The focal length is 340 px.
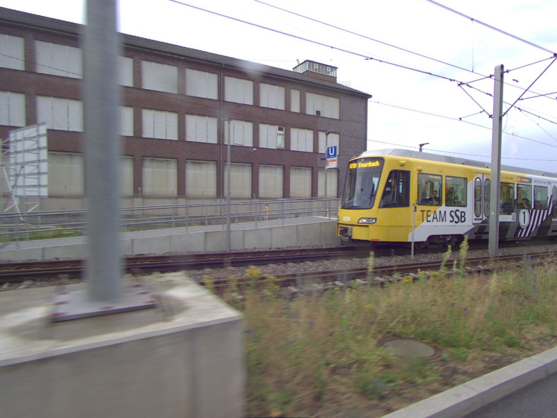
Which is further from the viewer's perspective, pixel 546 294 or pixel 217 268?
pixel 217 268

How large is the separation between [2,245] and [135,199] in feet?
77.5

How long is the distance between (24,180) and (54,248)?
6.00m

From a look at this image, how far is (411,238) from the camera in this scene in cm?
1215

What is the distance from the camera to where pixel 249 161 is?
38248mm

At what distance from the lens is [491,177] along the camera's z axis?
14303 millimetres

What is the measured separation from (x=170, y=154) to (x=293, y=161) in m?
14.2

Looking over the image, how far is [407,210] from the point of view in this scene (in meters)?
12.6

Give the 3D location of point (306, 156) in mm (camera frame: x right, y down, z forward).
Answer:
(3430, -6068, 41625)

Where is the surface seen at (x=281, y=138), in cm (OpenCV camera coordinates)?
(38, -789, 3998)

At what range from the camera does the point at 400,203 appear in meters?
12.4

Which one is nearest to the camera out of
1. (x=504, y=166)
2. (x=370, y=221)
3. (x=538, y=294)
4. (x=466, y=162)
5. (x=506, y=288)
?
(x=506, y=288)

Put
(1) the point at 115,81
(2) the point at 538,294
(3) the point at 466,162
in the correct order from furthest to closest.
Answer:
(3) the point at 466,162, (2) the point at 538,294, (1) the point at 115,81

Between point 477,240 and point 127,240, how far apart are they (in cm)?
1555

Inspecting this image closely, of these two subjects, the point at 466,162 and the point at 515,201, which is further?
the point at 515,201

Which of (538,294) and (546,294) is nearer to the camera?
(546,294)

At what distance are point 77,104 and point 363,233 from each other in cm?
1100

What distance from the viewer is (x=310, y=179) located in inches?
1673

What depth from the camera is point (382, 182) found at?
12106 millimetres

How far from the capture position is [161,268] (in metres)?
8.82

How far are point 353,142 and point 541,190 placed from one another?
28.5 meters

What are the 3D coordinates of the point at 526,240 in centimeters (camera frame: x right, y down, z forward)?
(1315, 163, 1808)

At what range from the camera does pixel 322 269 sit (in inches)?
343
